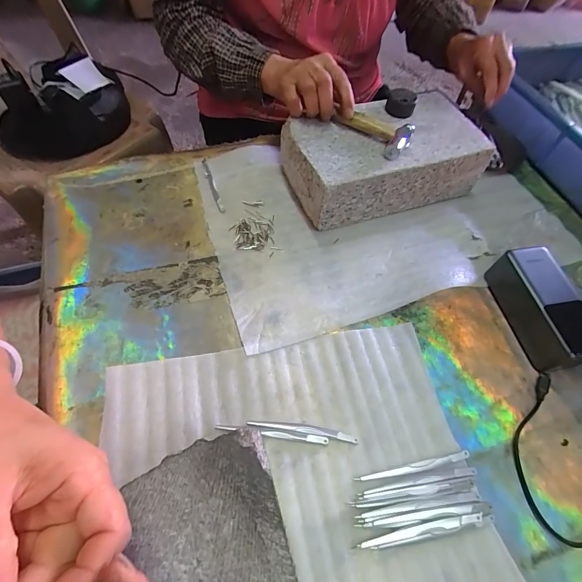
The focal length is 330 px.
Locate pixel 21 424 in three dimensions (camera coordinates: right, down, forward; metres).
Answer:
(-0.147, 0.073, 0.181)

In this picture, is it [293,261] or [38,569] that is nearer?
[38,569]

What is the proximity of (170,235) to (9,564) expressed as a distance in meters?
0.333

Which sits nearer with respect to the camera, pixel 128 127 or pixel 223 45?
pixel 223 45

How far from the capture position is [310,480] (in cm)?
28.8

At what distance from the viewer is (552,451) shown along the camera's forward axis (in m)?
0.314

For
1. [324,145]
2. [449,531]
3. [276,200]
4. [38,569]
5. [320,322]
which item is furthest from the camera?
[276,200]

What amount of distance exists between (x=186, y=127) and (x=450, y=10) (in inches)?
45.60

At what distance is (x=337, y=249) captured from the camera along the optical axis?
1.398 feet

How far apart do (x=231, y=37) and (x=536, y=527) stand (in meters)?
0.668

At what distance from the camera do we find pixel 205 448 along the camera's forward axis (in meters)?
0.246

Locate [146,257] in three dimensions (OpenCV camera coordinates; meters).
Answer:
(-0.173, -0.041, 0.398)

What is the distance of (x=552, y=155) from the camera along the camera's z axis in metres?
0.502

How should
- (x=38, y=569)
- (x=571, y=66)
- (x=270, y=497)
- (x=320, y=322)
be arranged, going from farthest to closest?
(x=571, y=66), (x=320, y=322), (x=270, y=497), (x=38, y=569)

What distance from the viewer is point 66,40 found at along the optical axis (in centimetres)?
81.2

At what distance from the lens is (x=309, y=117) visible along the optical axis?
42.8cm

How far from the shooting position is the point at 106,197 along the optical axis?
17.55 inches

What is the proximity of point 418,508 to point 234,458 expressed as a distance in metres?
0.163

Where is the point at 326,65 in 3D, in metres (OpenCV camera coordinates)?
(0.044, -0.280, 0.412)

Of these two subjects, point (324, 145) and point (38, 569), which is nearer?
point (38, 569)

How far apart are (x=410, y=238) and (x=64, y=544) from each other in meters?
0.435

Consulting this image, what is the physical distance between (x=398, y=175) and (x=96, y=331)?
0.382m

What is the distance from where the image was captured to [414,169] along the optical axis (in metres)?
0.399
